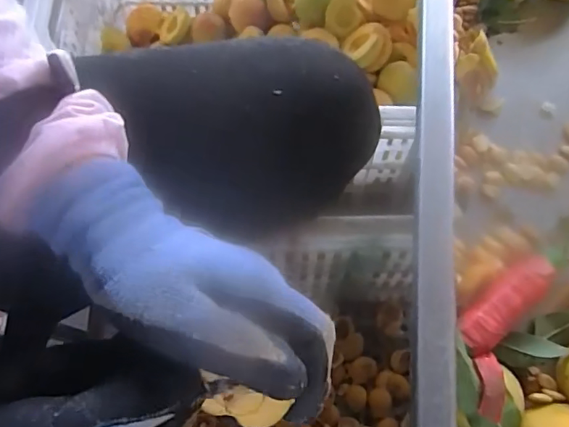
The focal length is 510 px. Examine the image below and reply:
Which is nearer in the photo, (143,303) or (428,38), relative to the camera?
(143,303)

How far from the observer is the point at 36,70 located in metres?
0.249

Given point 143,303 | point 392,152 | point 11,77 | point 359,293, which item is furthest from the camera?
point 359,293

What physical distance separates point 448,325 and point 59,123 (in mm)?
217

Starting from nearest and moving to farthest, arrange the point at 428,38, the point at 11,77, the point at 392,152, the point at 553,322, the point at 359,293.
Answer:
1. the point at 11,77
2. the point at 553,322
3. the point at 428,38
4. the point at 392,152
5. the point at 359,293

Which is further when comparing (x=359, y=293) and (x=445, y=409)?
(x=359, y=293)

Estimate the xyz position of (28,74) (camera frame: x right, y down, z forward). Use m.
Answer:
(-0.118, -0.064, 0.246)

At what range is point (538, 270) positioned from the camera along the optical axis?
321mm

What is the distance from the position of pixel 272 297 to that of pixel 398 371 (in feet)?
1.734

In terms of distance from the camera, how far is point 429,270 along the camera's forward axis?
293 mm

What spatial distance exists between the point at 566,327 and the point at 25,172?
0.321 metres

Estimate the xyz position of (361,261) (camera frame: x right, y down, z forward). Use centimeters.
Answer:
(8.8, 5.5, 57.3)

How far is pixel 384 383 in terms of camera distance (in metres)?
0.692

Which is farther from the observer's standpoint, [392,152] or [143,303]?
[392,152]

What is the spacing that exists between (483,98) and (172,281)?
0.294 metres

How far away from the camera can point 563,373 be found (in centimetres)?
30.1

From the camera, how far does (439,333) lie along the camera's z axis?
27.2 centimetres

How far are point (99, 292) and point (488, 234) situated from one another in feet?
0.857

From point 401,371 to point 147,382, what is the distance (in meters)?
0.553

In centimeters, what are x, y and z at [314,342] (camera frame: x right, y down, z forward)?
(1.4, 6.0, 23.4)

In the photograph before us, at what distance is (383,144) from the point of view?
24.81 inches

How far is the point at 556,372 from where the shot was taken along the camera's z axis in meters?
0.305

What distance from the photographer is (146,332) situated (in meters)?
0.215
